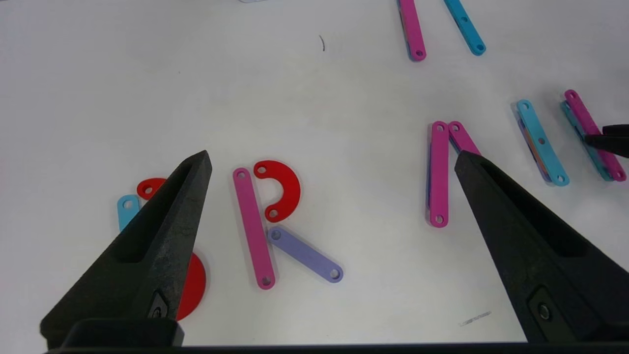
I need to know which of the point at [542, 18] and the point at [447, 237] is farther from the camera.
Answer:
The point at [542, 18].
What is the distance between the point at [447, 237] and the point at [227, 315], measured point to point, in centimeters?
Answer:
~24.4 cm.
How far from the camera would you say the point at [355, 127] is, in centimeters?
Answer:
~38.4 cm.
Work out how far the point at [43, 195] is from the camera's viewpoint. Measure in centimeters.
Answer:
~32.3 cm.
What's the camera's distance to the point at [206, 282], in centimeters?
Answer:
~30.9 cm.
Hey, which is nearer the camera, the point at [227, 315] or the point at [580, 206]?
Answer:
The point at [227, 315].
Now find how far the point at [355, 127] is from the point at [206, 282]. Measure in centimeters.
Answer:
~23.7 cm.
